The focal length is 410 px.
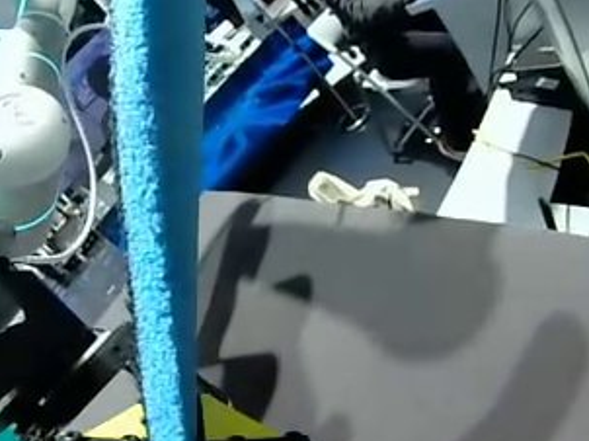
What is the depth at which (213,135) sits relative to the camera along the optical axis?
7.894 ft

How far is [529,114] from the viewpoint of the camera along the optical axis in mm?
718

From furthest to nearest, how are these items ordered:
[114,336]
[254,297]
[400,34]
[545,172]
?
[400,34], [545,172], [254,297], [114,336]

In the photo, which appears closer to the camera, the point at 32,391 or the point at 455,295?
the point at 32,391

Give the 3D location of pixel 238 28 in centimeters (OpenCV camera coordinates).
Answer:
(-31.4, -127.5, 251.7)

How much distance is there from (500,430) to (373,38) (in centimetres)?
129.6

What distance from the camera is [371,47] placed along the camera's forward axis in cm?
137.1

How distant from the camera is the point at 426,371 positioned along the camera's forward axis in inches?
11.65

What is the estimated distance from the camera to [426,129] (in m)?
1.629

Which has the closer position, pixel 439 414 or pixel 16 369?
pixel 16 369

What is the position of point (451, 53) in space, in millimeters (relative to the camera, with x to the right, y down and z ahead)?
(533, -535, 1204)

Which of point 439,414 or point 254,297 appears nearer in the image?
point 439,414

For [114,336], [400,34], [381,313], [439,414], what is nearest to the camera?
[114,336]

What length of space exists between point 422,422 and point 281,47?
256.1 cm

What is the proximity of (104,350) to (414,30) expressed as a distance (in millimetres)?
1306

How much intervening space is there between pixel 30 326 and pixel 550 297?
13.26 inches

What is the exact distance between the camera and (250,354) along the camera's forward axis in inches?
17.55

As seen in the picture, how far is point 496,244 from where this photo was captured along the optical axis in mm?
332

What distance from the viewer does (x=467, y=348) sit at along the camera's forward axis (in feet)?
0.940

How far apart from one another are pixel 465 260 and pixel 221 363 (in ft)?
0.979

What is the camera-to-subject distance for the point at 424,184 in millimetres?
1689

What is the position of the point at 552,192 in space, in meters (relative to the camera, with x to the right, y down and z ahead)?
(0.431, -0.052, 0.582)

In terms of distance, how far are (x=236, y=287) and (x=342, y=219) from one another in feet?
0.579
